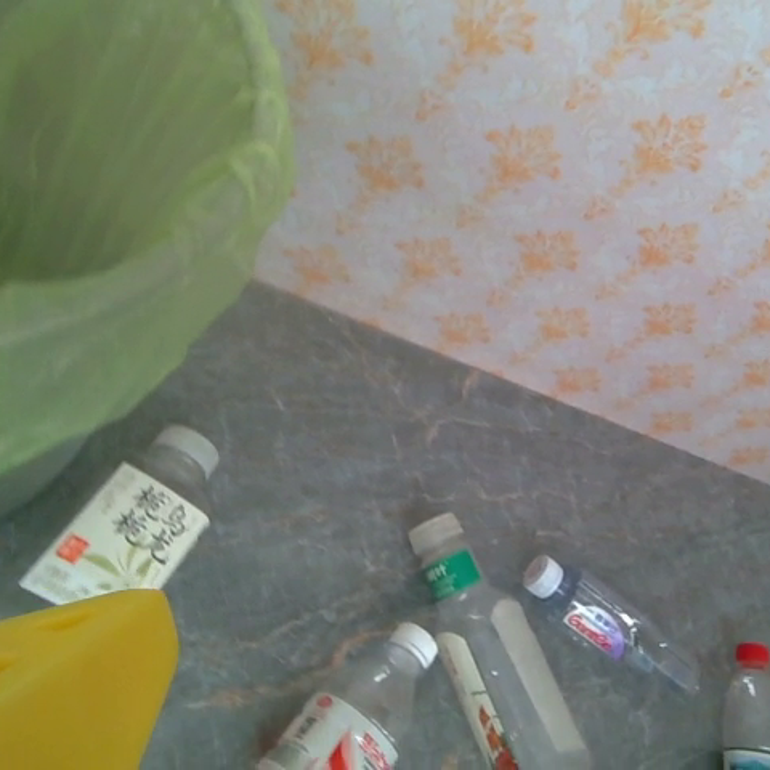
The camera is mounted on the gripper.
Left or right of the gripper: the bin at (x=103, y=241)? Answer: Left.
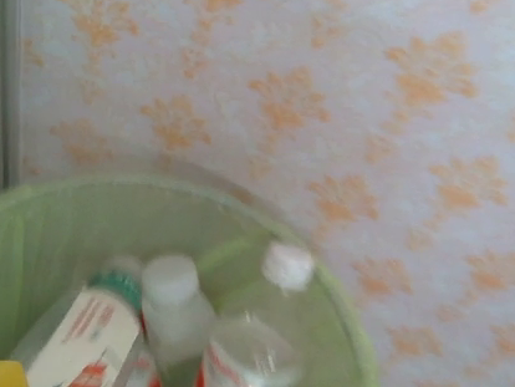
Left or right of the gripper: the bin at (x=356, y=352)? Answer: Right.
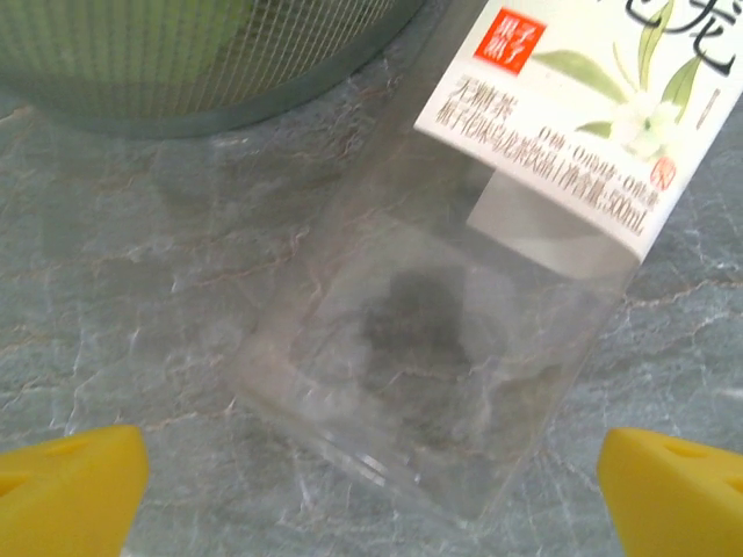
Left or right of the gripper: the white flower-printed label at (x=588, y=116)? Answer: Right.
